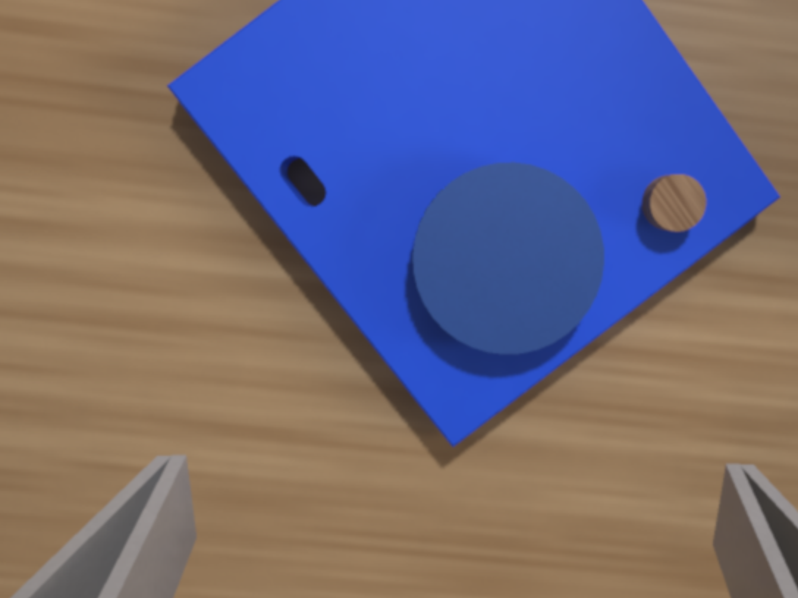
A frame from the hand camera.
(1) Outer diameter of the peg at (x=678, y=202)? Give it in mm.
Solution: 12
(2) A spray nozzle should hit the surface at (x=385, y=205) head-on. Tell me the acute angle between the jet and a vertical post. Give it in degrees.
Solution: 0
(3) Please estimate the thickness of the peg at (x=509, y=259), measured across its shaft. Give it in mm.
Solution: 40
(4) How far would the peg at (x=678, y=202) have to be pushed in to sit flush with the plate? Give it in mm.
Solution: 8
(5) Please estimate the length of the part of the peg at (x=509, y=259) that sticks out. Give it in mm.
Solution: 10
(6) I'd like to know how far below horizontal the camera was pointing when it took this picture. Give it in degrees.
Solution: 84
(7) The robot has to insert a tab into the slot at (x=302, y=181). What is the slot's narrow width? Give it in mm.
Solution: 6
